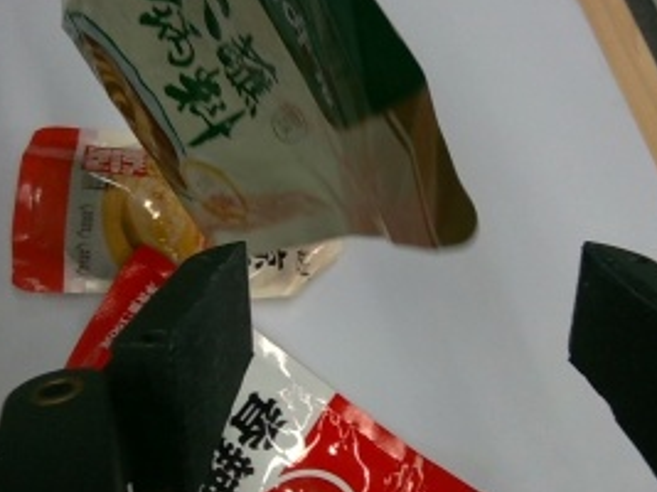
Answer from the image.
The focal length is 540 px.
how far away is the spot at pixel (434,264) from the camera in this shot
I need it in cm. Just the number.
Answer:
32.7
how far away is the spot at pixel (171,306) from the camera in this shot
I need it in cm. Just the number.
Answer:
7.7
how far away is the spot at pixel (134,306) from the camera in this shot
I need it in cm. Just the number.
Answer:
25.8
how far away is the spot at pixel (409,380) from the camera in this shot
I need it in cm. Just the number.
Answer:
30.0
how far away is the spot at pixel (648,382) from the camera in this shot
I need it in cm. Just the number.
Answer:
7.7
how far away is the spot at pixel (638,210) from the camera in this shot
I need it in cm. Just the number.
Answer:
38.7
